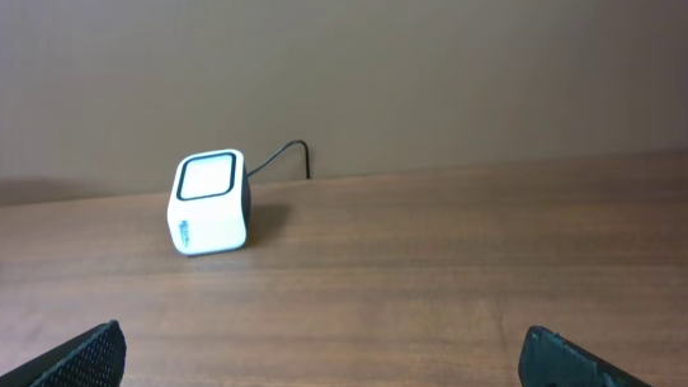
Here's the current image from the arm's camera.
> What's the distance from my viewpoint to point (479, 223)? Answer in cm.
47.5
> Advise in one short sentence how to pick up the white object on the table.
Grip it gently by its opposite sides and avoid pulling on the attached cable.
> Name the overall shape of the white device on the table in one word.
Cube
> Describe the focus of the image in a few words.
Soft and slightly blurry
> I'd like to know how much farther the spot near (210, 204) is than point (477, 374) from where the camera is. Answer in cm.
17.2
